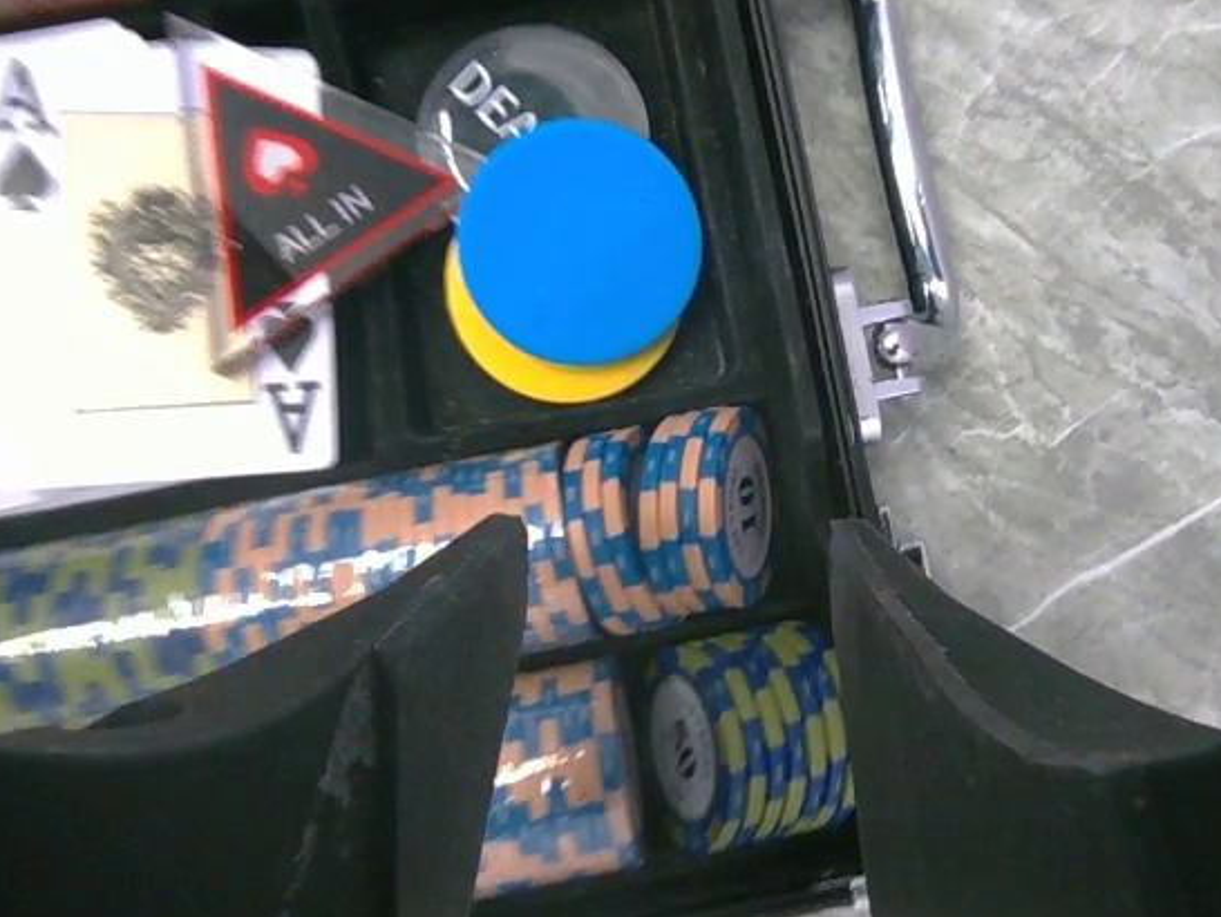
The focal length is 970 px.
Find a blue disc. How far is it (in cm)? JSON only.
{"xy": [578, 222], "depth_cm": 19.7}
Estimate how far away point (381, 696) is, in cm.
8.7
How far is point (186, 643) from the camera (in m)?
0.171
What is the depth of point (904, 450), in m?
0.223
